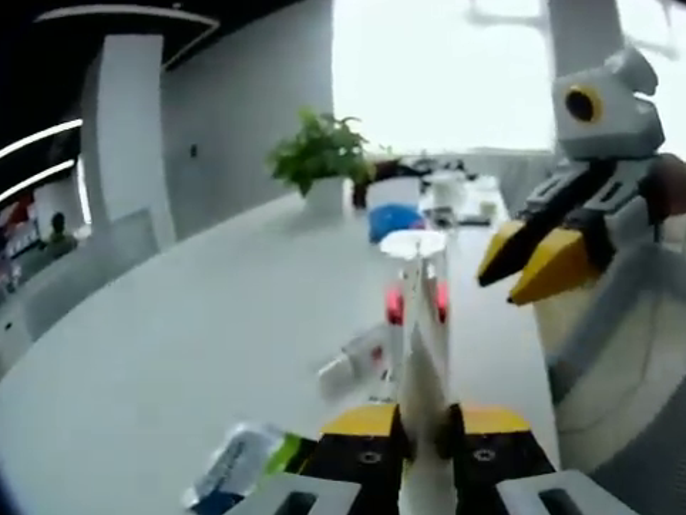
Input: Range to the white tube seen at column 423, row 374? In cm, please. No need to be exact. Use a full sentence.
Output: Seen from the camera, the white tube seen at column 423, row 374 lies at a depth of 8 cm.
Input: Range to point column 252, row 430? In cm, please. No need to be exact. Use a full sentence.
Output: Seen from the camera, point column 252, row 430 lies at a depth of 25 cm.
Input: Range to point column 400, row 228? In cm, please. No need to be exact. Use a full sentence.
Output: Seen from the camera, point column 400, row 228 lies at a depth of 67 cm.
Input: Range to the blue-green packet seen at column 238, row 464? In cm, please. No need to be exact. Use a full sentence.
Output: Seen from the camera, the blue-green packet seen at column 238, row 464 lies at a depth of 21 cm.
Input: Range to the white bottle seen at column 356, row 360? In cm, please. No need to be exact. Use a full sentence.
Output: Seen from the camera, the white bottle seen at column 356, row 360 lies at a depth of 29 cm.
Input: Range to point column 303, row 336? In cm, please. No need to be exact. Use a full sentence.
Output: Seen from the camera, point column 303, row 336 lies at a depth of 39 cm.
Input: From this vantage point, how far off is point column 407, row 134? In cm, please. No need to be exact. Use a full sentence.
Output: Point column 407, row 134 is at a depth of 211 cm.
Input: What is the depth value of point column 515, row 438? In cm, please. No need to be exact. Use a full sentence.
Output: Relative to the camera, point column 515, row 438 sits at a depth of 7 cm.
